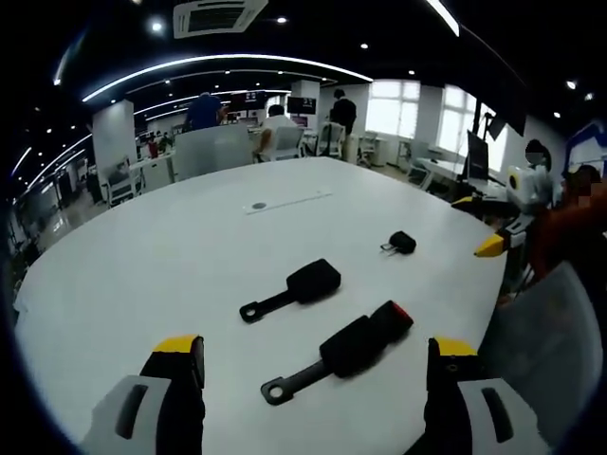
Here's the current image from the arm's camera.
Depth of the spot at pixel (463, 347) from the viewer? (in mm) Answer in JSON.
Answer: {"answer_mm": 71}
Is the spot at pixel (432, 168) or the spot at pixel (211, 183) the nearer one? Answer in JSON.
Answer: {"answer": "spot at pixel (211, 183)"}
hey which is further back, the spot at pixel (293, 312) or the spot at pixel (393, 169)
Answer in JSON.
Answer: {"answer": "spot at pixel (393, 169)"}
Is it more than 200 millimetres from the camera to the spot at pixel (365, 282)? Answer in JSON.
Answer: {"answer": true}
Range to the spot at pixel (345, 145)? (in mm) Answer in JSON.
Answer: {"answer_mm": 3454}
